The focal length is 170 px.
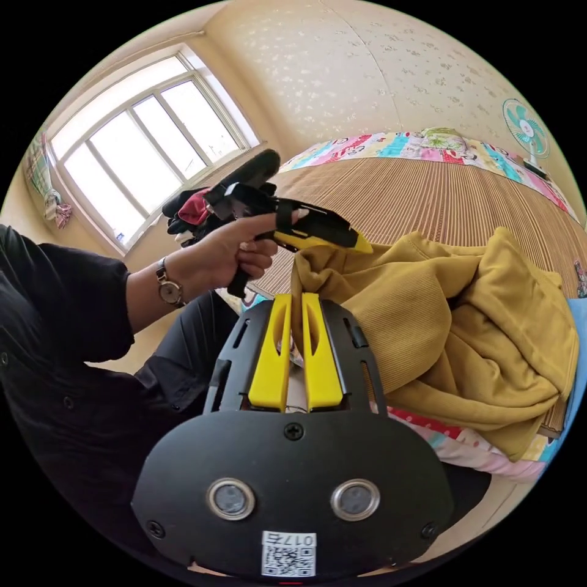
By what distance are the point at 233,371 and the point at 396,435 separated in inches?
2.68

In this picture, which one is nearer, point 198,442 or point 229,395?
point 198,442

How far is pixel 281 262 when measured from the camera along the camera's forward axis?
34.8cm

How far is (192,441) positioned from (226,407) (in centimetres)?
1.9

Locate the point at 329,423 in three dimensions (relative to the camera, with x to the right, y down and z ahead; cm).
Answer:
(1.2, 4.0, 4.6)

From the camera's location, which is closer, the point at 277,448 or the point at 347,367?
the point at 277,448

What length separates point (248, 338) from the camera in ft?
0.28

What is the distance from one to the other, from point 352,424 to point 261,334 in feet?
0.19

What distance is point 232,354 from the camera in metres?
0.08

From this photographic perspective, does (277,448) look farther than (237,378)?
No

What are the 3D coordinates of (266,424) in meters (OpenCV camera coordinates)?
(-0.008, 0.040, 0.046)

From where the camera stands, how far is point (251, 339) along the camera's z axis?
0.08 metres

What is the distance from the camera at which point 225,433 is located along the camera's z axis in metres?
0.04

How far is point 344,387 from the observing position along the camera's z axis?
0.206 feet

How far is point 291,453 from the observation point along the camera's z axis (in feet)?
0.13

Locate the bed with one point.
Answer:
[428, 189]

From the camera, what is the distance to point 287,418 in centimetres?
4.8

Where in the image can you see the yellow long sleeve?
[465, 330]
